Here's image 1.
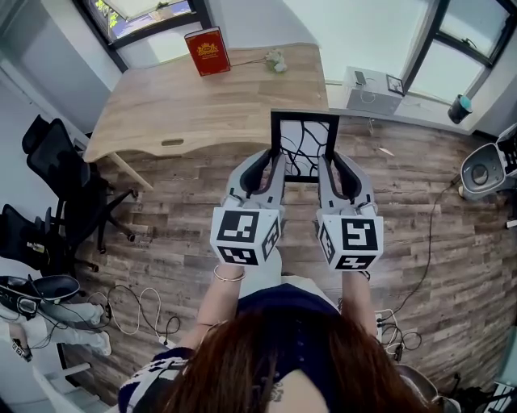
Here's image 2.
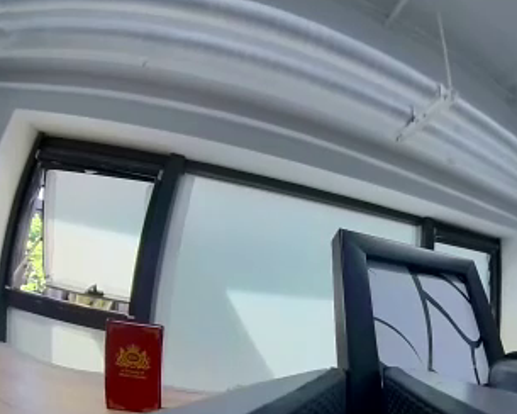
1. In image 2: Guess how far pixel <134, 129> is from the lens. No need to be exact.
1.3 metres
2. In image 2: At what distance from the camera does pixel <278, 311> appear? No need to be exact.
1.4 metres
